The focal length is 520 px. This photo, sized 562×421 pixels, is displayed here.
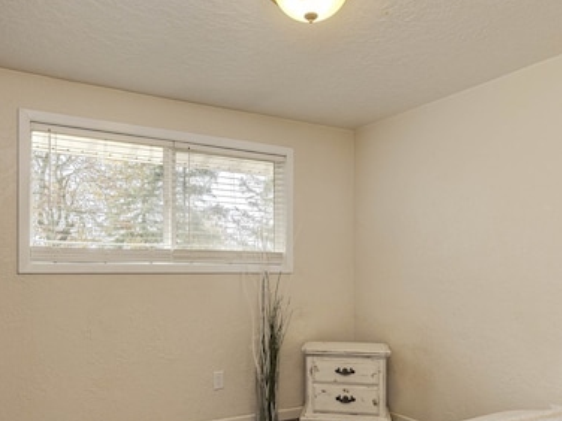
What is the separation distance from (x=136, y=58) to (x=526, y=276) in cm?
261

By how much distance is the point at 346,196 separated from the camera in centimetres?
445

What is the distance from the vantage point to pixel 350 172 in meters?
4.50

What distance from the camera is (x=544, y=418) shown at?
7.80 feet

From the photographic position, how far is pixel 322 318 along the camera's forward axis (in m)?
4.22

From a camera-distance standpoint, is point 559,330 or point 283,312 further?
point 283,312

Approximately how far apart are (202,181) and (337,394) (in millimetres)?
1856

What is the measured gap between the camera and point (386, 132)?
13.7ft

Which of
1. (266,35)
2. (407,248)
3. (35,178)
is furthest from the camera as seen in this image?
(407,248)

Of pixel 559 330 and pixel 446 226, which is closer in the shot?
pixel 559 330

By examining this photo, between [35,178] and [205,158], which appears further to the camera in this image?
[205,158]

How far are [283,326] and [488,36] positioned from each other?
246 cm

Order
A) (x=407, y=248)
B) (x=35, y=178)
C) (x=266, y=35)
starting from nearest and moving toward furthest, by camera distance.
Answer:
1. (x=266, y=35)
2. (x=35, y=178)
3. (x=407, y=248)

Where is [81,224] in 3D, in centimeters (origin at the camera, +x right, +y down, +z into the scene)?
(-131, 10, 340)

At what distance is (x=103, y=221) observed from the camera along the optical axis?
11.4 ft

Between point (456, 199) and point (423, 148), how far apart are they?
50 cm

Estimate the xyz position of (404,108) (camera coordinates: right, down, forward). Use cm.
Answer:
(92, -76, 393)

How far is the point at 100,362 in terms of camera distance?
131 inches

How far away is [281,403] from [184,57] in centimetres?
265

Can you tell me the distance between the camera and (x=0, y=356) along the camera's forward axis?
3.04 m

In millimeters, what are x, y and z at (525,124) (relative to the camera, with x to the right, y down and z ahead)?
(1456, -505, 3119)

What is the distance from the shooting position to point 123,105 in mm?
3572

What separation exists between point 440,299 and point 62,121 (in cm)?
279
